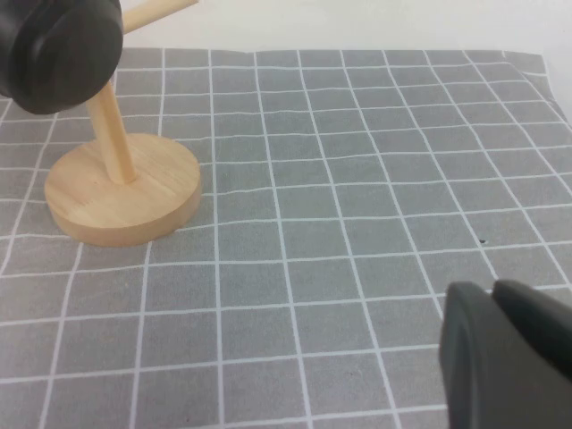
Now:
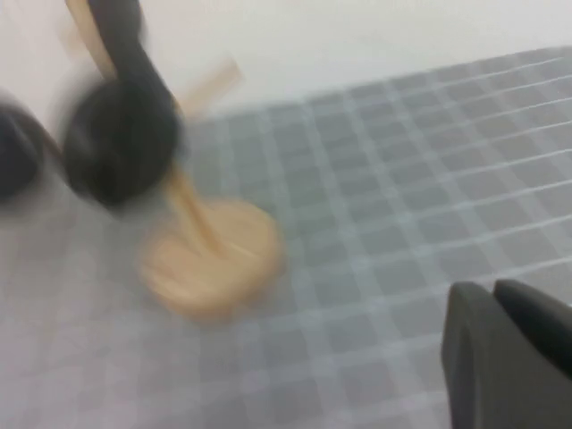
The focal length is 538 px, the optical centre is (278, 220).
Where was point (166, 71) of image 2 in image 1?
out of view
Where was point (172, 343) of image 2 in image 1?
[65, 270]
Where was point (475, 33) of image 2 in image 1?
[433, 21]
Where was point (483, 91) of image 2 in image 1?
[430, 79]
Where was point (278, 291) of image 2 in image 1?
[192, 235]
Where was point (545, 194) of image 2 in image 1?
[471, 186]
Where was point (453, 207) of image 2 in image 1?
[383, 183]
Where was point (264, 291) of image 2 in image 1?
[177, 233]
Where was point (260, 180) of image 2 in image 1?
[192, 119]
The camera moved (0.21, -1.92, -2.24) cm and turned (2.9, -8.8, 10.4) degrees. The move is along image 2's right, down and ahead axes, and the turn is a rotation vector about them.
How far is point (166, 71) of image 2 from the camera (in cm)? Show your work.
In image 1: out of view, so can't triangulate
Depth ≈ 62.6 cm
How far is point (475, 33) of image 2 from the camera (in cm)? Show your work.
In image 1: (433, 21)
Lens distortion: small
Corrected for the turn = (433, 21) rotated by (-2.9, 8.8, -10.4) degrees = (484, 9)
Disparity in y = 9 - 33 = -24 px
Pixels from centre = 9 - 220 = -211 px
Depth = (focal length * move down - pixels from centre * move ahead) / disparity = (538 * (-1.92) - (-211) * (-2.24)) / (-24) = (-1032.96 - 472.64) / (-24) = -1505.6 / (-24) = 62.7 cm
